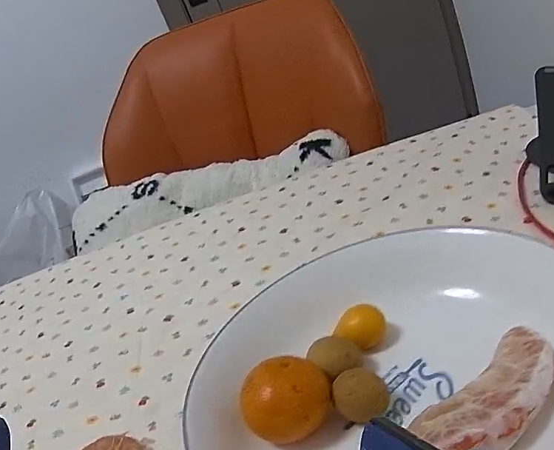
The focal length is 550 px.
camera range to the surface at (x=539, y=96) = 391 millimetres
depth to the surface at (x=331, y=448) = 239 millimetres
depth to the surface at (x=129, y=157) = 875 millimetres
